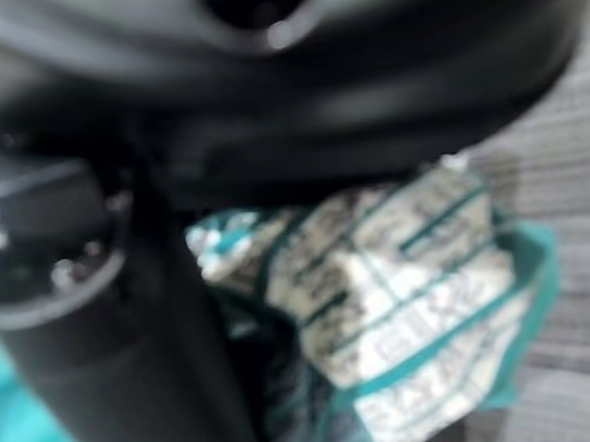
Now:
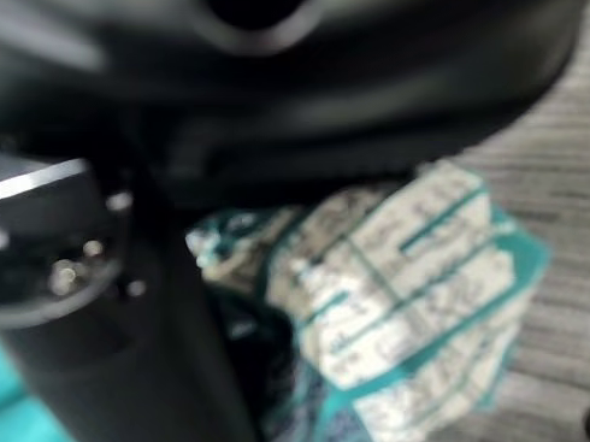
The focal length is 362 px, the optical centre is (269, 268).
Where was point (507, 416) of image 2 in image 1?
out of view
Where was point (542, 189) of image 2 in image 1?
out of view
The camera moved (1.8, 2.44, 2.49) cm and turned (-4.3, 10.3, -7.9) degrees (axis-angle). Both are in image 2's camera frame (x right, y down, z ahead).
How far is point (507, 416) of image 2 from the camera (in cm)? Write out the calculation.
Same point in image 1: out of view, so can't triangulate
Estimated depth ≈ 54.0 cm
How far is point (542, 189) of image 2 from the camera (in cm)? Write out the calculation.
Same point in image 1: out of view, so can't triangulate
Estimated depth ≈ 55.5 cm
